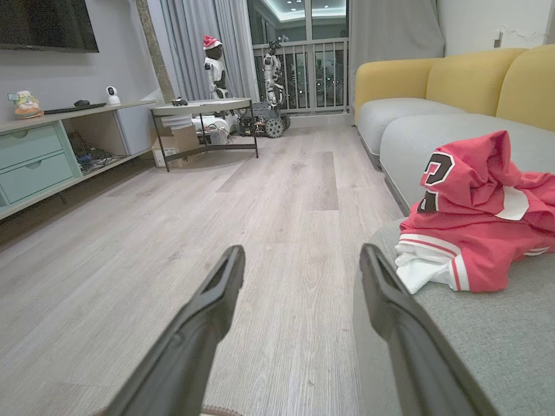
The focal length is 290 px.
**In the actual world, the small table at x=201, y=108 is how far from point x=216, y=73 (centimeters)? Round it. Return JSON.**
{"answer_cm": 129}

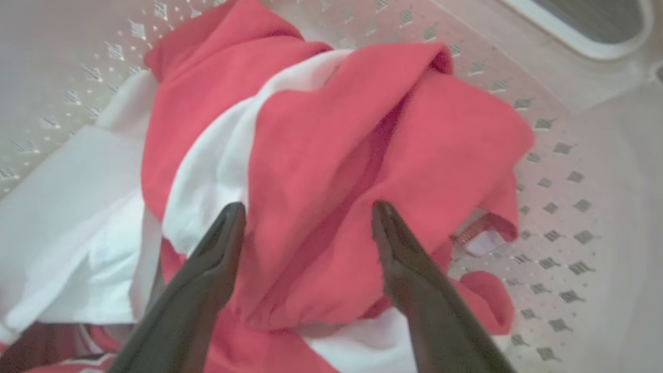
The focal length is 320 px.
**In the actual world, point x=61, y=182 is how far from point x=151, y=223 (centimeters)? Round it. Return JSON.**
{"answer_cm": 4}

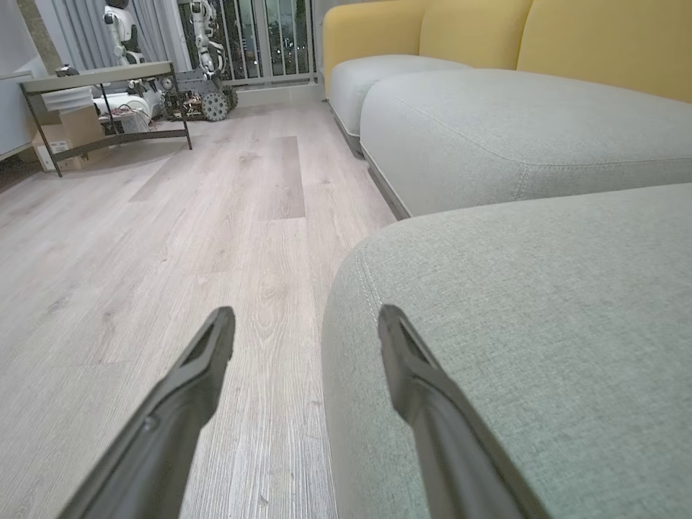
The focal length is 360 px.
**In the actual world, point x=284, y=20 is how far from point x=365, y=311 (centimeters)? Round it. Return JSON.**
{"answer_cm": 373}

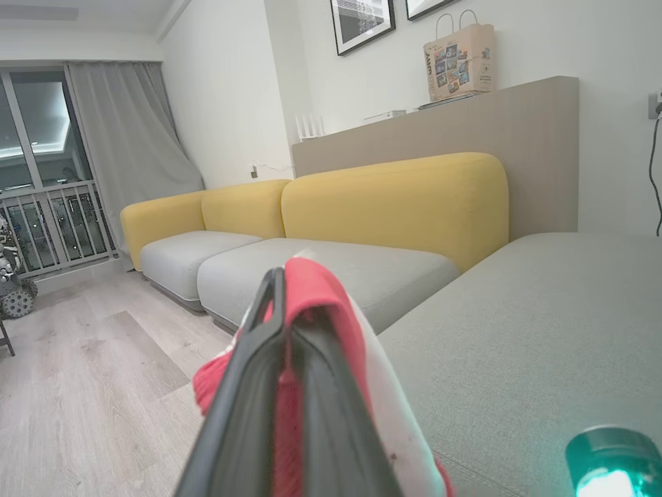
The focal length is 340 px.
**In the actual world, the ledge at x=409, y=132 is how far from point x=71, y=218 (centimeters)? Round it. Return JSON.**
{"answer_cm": 333}

